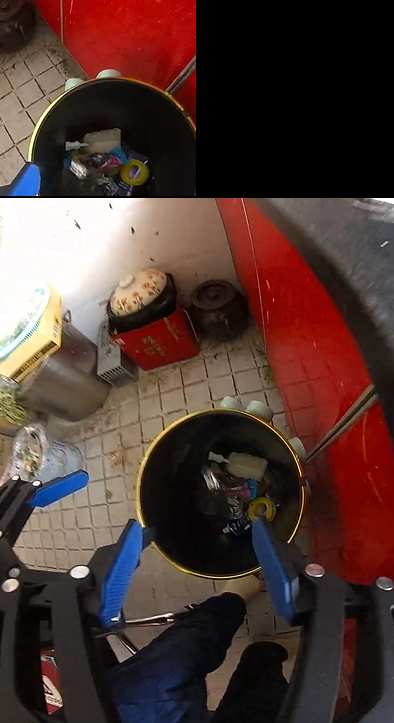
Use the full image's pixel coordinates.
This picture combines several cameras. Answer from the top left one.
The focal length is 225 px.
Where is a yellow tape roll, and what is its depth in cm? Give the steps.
Location: (134, 172)
Edge pixels: (122, 166), (148, 179)
Apparent size = √((148 − 122)² + (179 − 166)²) = 29 px
Actual size ≈ 6.3 cm
Distance = focal length × actual size / apparent size = 225 × 6.3 / 29 = 48.9 cm
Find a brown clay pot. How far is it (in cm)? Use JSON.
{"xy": [10, 18], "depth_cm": 69.5}
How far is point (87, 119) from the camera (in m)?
0.43
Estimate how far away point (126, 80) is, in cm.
32.6
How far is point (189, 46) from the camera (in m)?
0.31
